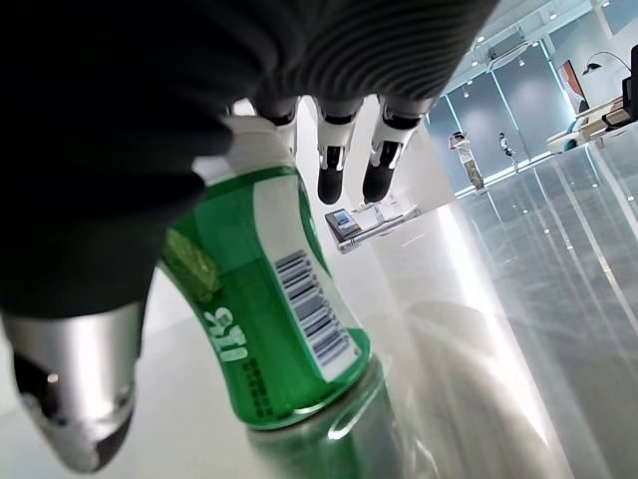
depth at the spot at column 404, row 42: 64 millimetres
farther from camera (the spot at column 457, row 450 vs the spot at column 226, row 263): the spot at column 457, row 450
estimated depth of the spot at column 31, row 434: 166 millimetres
the spot at column 209, row 205 z-depth: 90 millimetres
the spot at column 460, row 369 z distance from camera: 201 millimetres
